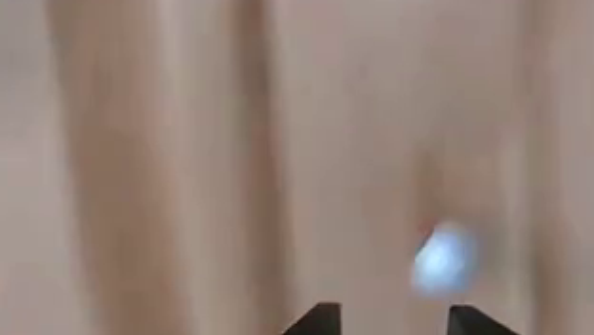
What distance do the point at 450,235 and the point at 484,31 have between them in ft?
0.242

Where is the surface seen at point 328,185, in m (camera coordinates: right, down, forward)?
(0.012, 0.007, 0.231)

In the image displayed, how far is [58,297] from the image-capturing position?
253 mm

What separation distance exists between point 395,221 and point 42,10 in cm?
15.5

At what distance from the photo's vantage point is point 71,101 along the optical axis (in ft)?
0.813

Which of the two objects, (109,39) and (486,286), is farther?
(109,39)

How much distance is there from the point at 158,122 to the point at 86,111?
0.029 m

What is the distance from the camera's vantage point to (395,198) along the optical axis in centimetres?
22.7

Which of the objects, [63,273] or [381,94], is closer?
[381,94]

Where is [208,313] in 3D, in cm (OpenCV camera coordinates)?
(-3.5, 5.7, 24.1)

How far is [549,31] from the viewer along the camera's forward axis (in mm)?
215

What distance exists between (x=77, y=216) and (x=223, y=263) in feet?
0.202

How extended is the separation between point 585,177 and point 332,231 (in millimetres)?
94

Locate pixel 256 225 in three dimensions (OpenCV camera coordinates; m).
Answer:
(-0.015, 0.023, 0.236)

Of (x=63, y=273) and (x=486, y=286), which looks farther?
(x=63, y=273)

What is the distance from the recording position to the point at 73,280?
251 millimetres

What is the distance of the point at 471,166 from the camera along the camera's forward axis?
22.1 centimetres

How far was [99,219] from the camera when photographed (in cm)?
24.8

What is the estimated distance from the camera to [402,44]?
224mm

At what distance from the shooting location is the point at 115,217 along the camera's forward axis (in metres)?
0.247

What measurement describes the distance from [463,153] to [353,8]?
0.065 meters
